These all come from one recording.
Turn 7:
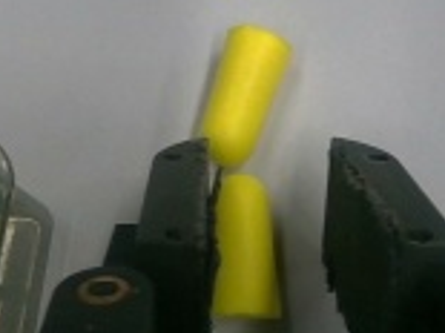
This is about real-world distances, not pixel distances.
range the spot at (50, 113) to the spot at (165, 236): 6.0 cm.
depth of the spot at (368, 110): 12.0 cm.
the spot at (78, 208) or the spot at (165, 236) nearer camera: The spot at (165, 236).
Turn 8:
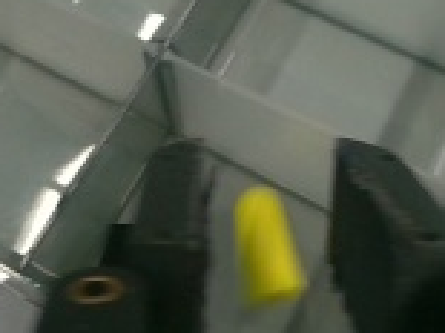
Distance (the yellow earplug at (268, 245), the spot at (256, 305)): 1.8 cm.
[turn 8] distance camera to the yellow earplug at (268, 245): 13.4 cm.
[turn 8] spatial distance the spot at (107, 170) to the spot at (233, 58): 5.7 cm.
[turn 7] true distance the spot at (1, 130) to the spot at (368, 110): 7.2 cm.
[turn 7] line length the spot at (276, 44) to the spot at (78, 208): 4.8 cm.
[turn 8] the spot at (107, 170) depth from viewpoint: 12.1 cm.
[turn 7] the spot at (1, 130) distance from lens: 12.2 cm.
